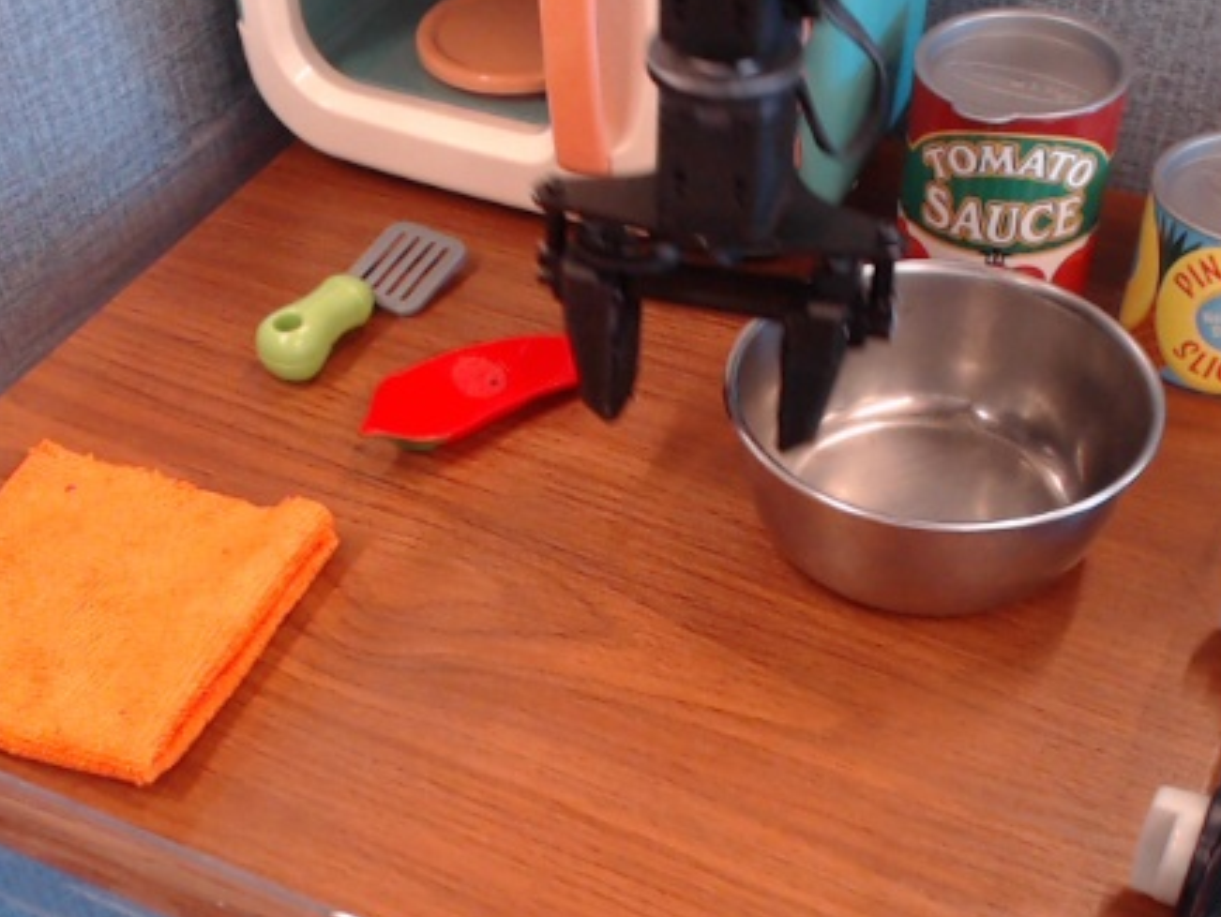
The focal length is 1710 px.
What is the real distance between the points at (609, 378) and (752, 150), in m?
0.085
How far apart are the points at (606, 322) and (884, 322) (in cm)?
7.7
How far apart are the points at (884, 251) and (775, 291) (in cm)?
3.4
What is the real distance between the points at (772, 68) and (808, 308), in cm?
6.5
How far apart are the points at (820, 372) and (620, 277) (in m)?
0.062
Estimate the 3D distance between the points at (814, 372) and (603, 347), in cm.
6.1
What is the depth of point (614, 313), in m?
0.480
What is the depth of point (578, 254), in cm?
47.1
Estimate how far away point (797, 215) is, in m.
0.458
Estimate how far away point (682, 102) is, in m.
0.428
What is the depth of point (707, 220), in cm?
44.9
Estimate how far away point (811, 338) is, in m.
0.460
